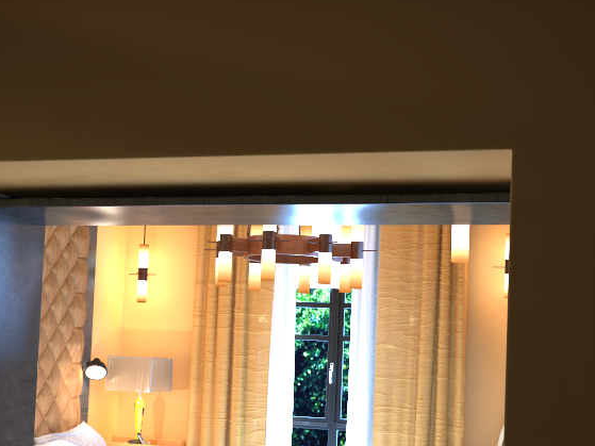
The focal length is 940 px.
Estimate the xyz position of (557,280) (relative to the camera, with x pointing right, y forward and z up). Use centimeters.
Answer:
(88, 322, -20)

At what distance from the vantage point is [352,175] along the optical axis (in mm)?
3862

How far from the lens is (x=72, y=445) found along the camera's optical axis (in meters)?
7.01

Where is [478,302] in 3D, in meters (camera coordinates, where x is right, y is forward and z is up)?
(1.53, 8.00, -0.68)

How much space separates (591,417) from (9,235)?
9.58 feet

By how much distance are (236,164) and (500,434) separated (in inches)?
190

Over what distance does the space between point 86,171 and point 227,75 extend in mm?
789

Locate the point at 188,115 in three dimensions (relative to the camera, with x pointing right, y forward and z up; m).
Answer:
(-0.42, 3.66, 0.41)

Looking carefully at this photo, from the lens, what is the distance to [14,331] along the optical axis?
15.4 ft

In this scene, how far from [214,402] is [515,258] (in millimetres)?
5380

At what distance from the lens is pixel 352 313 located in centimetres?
816

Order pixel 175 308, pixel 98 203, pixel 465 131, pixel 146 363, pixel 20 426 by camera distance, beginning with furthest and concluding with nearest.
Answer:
pixel 175 308, pixel 146 363, pixel 20 426, pixel 98 203, pixel 465 131

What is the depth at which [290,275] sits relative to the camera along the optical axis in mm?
8346

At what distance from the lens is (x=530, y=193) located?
3292mm

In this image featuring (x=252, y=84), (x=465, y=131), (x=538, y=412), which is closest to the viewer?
(x=538, y=412)

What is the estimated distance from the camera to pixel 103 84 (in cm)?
377

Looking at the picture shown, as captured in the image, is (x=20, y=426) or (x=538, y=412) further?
(x=20, y=426)

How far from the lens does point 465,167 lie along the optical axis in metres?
3.65

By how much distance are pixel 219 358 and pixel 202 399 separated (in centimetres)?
40

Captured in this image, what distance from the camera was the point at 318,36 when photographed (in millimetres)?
3573

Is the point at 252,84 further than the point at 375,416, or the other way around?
the point at 375,416

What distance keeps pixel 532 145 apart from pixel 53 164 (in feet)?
6.17

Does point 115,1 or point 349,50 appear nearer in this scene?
point 349,50
